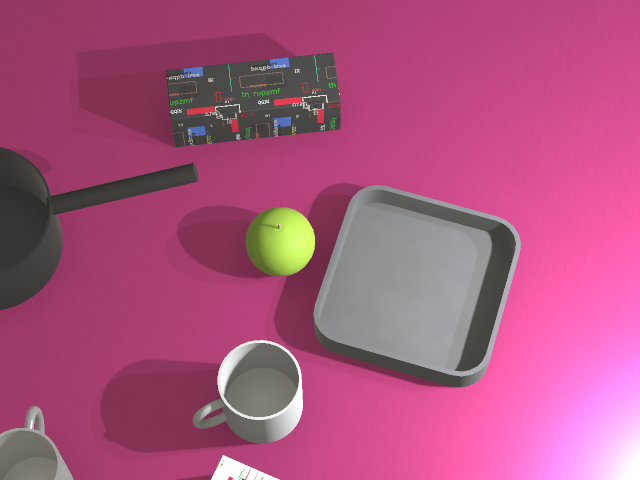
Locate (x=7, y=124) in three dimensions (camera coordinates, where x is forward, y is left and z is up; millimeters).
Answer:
(1882, 382, 141)

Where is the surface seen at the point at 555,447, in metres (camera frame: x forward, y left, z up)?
(1.708, -0.261, -0.230)

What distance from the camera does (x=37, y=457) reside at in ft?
5.585

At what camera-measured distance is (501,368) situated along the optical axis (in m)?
1.747

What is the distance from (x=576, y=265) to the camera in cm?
179.9

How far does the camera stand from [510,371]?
174.5cm

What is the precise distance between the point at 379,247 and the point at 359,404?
0.194m

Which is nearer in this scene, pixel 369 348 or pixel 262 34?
pixel 369 348

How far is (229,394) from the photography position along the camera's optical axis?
1.732 m

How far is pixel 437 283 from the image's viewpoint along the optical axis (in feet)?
5.864

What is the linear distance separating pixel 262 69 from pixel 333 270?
25.8cm

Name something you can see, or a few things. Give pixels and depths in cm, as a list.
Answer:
- mug (257,393): 173.2 cm

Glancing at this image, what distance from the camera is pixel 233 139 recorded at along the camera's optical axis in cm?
186.6

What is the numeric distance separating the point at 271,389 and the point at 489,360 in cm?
24.7

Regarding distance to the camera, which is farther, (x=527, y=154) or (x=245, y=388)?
(x=527, y=154)

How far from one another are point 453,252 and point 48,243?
46.7cm

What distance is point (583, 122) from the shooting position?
1.878 meters

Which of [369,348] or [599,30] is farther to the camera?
[599,30]
